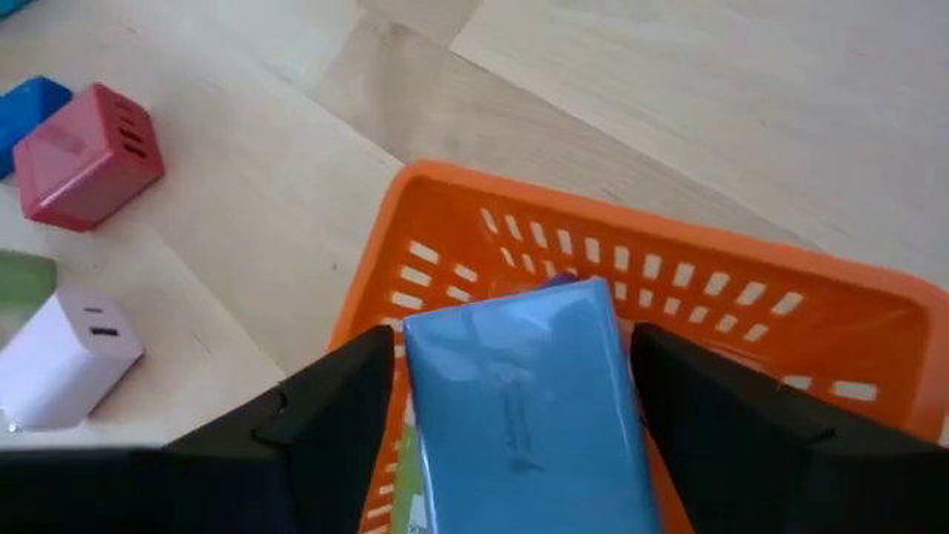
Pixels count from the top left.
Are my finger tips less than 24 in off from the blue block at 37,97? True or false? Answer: true
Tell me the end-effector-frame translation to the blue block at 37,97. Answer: left by 9.5 in / up by 2.0 in / forward by 6.7 in
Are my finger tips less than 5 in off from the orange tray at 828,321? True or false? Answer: true
